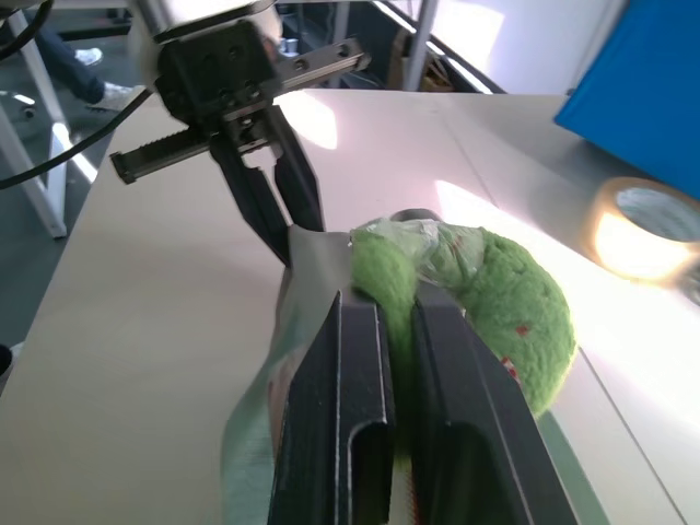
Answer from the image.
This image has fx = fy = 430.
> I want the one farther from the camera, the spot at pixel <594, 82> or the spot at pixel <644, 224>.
spot at pixel <594, 82>
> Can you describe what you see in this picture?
My dark gripper jaws are around part of a fuzzy green item above a greyish-green bag-like object, while another black robotic gripper holds on nearby over a pale table with a roll of tape and something blue to the right.
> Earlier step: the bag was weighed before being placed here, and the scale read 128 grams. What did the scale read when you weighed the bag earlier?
The scale read 128 grams.
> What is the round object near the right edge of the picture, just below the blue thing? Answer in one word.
Tape
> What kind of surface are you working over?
A pale tabletop
